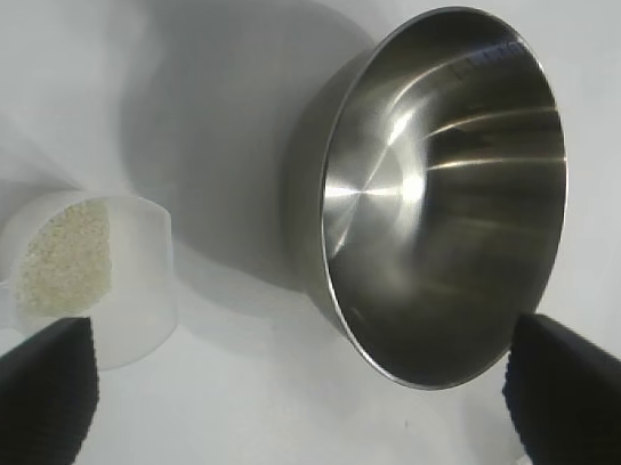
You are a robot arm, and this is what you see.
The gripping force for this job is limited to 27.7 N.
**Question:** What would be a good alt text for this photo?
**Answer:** A gripper's view of a shiny bowl beside a small clear cup holding pale grains on a white surface.

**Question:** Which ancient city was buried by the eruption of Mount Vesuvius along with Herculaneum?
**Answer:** Pompeii

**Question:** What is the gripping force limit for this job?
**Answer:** 27.7 N

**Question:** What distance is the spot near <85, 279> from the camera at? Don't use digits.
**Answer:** twenty-eight centimetres

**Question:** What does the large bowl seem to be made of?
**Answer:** Shiny metal, likely stainless steel

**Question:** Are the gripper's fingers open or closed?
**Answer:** The gripper is open, with its two dark fingers wide apart.

